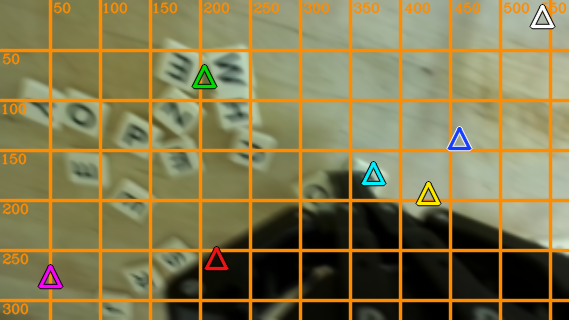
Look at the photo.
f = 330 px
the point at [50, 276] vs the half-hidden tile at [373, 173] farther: point at [50, 276]
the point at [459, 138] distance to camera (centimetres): 16
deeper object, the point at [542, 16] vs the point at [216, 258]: point at [542, 16]
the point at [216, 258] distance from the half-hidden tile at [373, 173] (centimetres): 10
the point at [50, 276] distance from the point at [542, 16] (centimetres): 30
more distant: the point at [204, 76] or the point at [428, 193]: point at [428, 193]
